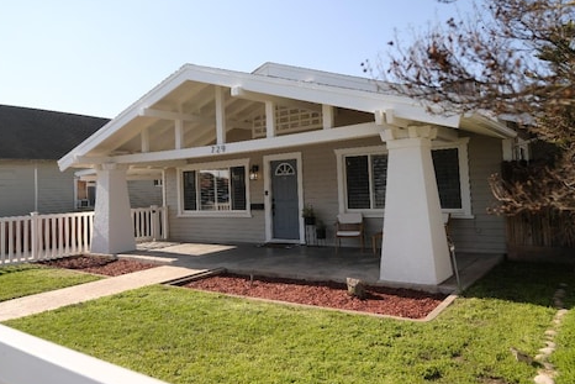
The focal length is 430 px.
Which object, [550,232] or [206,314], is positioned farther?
[550,232]

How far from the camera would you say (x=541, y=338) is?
15.2 feet

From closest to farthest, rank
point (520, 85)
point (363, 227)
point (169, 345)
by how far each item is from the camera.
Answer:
point (520, 85)
point (169, 345)
point (363, 227)

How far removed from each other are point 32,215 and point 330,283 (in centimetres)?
769

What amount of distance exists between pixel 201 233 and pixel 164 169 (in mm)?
2485

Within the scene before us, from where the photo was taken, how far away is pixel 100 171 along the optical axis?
35.7ft

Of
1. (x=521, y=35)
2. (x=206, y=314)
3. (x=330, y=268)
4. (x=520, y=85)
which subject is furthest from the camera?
(x=330, y=268)

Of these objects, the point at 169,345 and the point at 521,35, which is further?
the point at 169,345

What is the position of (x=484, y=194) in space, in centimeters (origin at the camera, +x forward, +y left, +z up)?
(938, -408, -3)

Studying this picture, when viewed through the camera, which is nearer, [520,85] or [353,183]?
[520,85]

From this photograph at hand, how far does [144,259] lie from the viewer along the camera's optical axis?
32.5 feet

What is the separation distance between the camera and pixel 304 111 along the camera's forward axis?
10.9 metres

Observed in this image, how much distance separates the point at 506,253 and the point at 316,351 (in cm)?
633

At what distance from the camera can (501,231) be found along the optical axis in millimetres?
9276

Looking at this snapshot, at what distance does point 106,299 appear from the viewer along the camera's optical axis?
650cm

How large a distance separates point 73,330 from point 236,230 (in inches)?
307

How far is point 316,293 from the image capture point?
682cm

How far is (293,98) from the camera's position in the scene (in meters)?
7.44

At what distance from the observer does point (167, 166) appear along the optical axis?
42.4 feet

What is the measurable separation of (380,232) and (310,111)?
3.33 metres

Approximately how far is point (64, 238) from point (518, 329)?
35.1 ft

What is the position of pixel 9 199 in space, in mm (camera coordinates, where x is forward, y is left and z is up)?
(15828, 10551, -283)

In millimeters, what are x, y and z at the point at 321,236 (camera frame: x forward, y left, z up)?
(11272, -841, -1119)
